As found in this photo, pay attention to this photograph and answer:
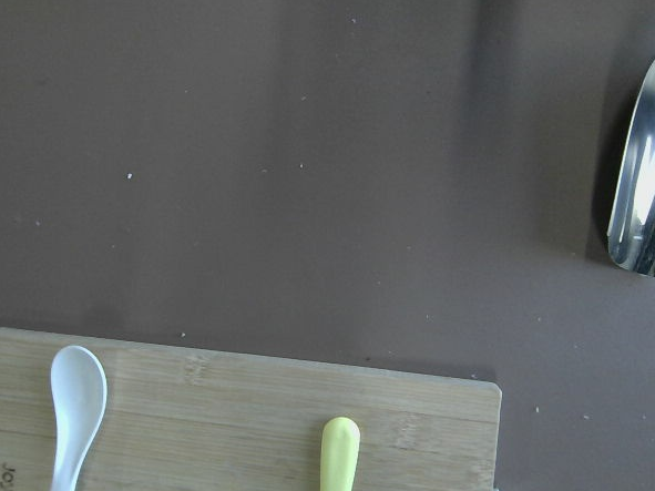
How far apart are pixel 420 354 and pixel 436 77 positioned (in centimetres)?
17.3

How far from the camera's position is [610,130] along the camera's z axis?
1.020ft

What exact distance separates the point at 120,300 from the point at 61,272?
45mm

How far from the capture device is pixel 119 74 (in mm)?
337

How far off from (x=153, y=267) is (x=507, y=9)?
10.85 inches

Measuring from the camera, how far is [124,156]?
0.337 metres

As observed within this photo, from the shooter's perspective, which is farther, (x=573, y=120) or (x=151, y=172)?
(x=151, y=172)

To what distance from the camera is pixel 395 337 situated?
0.322 m

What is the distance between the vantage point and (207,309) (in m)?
0.333

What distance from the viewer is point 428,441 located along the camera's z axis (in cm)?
30.5

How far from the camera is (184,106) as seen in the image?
33.3cm

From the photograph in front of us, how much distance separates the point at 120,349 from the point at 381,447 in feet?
0.568

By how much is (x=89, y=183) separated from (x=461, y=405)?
276 mm

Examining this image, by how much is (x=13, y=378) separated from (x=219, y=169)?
0.190m

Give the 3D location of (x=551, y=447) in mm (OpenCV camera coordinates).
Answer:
(137, 124, 315)

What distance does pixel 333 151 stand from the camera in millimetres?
325

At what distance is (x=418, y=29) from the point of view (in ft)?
1.051

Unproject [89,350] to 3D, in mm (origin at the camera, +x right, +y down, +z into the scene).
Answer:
(-152, 67, 323)

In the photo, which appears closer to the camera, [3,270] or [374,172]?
[374,172]

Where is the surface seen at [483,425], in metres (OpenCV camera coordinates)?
(0.092, 0.106, 0.303)
